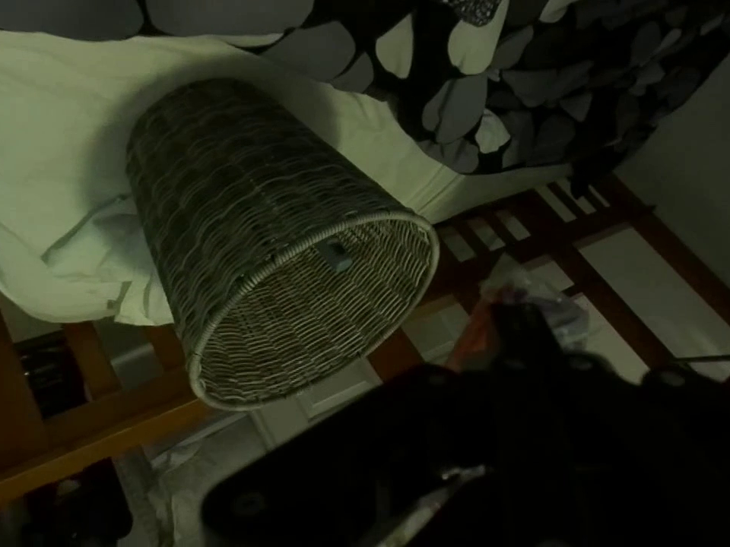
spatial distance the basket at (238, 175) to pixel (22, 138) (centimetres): 19.5
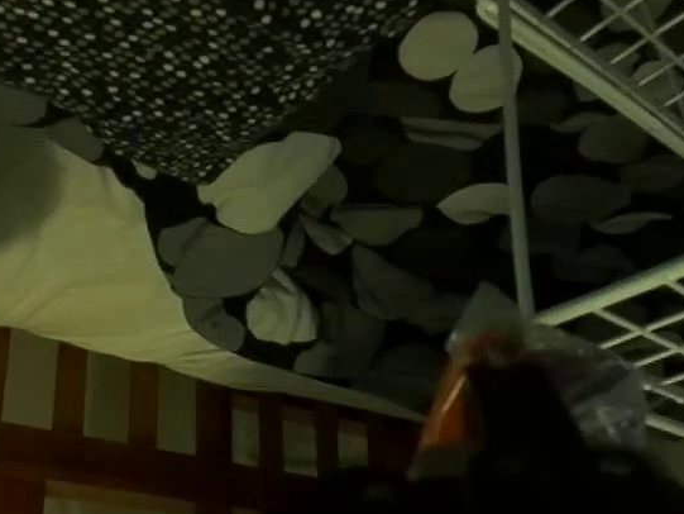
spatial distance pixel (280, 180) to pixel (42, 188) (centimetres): 23.4
